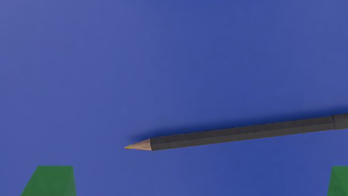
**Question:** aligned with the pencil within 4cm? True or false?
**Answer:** false

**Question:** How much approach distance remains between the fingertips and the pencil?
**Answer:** Around 11.7cm to go.

